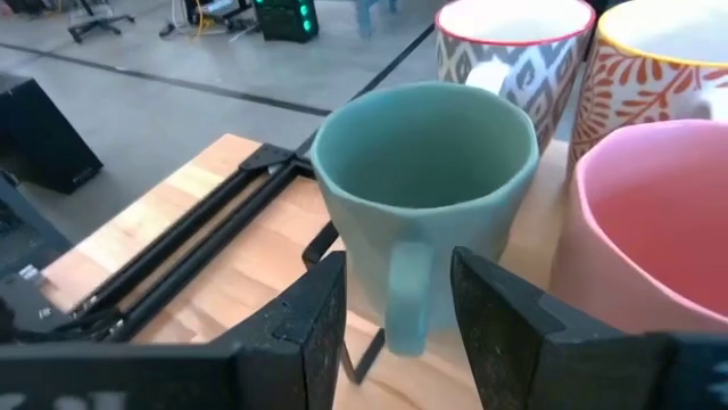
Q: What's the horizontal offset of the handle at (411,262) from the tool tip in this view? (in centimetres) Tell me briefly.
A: 0.5 centimetres right to line up with the handle at (411,262).
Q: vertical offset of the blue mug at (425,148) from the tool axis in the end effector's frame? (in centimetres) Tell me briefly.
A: Move 2.0 centimetres up.
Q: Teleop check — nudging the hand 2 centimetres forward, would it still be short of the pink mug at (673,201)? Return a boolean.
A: true
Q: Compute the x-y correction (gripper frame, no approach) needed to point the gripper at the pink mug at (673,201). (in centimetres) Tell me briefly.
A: Shift 11.5 centimetres right and 0.5 centimetres up.
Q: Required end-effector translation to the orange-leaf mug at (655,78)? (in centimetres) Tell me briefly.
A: 11.4 centimetres right, 5.2 centimetres up and 6.8 centimetres forward, gripper frame.
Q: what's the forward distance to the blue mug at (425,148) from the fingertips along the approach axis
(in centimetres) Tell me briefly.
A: Approx. 7.3 centimetres.
